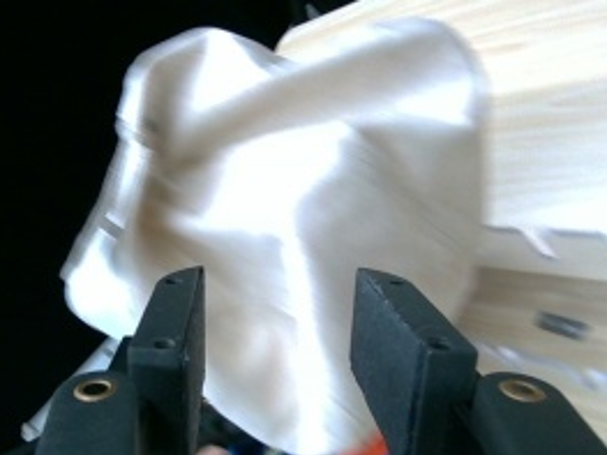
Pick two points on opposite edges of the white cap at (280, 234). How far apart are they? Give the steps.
True size ≈ 15.3 cm
Edge pixels: (222, 413), (344, 42)
Apparent size = √((344 − 222)² + (413 − 42)²) = 391 px
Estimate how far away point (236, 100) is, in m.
0.18
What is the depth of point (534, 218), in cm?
31.8
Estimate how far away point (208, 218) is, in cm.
18.7
